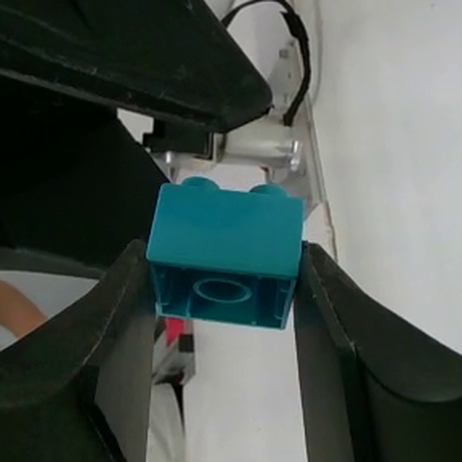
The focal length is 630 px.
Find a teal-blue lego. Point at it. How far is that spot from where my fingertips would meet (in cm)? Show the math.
Where the fingertips would meet: at (227, 252), depth ≈ 14.9 cm
Teal-blue lego: at (225, 247), depth ≈ 13.2 cm
Ahead = object depth - fingertip depth = 13.2 - 14.9 = -1.7 cm
Right of the fingertips ≈ 0.0 cm
Down from the fingertips ≈ -0.3 cm
Total distance = √(ahead² + right² + down²) = √((-1.7)² + 0.0² + (-0.3)²) = 1.7 cm
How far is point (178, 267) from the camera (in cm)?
13.3
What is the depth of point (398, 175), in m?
0.471
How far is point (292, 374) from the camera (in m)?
0.620
